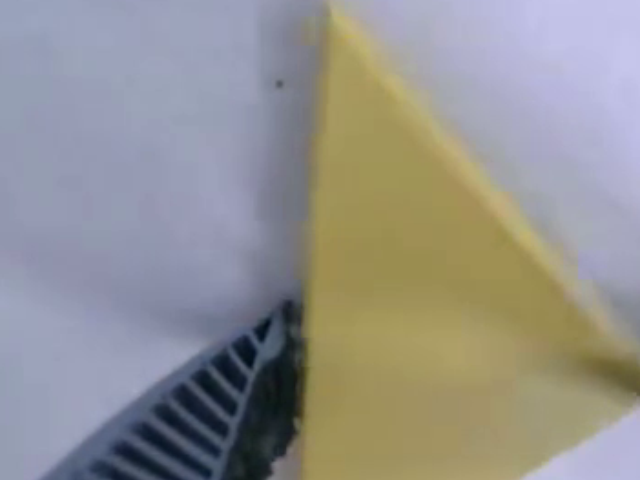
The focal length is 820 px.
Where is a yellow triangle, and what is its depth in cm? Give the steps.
Location: (464, 360)
Opposite edges: (306, 309), (607, 320)
Size in the image = sqrt((607 - 306)^2 + (320 - 309)^2) = 301 px
Real size: about 4.3 cm
Depth = focal length * real size / size in the image = 820 * 4.3 / 301 = 11.7 cm
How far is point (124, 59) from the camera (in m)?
0.11
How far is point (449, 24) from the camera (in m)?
0.10
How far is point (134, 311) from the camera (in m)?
0.12
